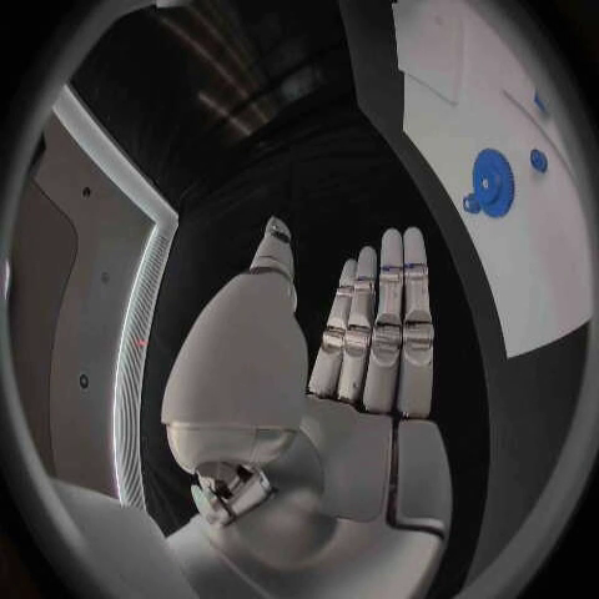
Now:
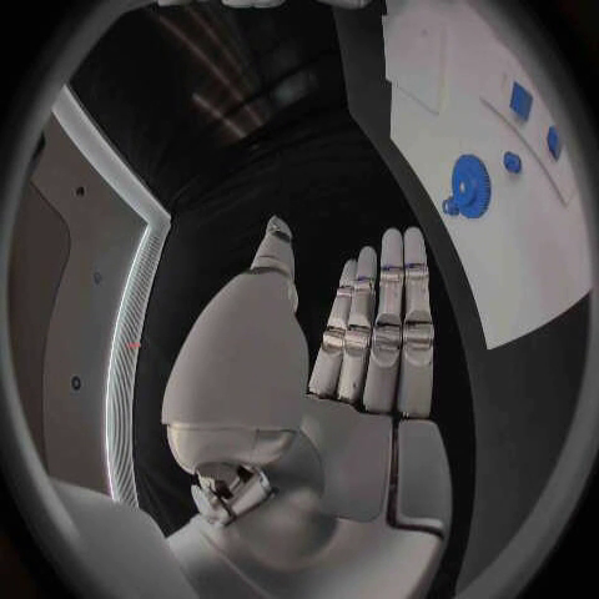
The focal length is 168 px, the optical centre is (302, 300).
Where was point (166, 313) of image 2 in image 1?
[174, 312]
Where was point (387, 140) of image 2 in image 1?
[399, 133]
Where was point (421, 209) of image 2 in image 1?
[437, 206]
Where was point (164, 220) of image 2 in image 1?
[171, 219]
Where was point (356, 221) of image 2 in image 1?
[366, 218]
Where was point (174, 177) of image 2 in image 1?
[180, 176]
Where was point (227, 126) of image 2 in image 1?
[233, 124]
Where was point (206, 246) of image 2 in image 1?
[214, 244]
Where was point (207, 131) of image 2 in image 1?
[213, 129]
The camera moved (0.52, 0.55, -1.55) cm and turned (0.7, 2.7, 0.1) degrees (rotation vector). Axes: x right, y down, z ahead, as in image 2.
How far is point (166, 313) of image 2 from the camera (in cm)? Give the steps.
In image 1: (174, 312)
Lens distortion: too large to triangulate
Estimated depth ≈ 95.0 cm
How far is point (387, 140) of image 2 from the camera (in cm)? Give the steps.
In image 1: (399, 133)
Lens distortion: too large to triangulate
Estimated depth ≈ 28.5 cm
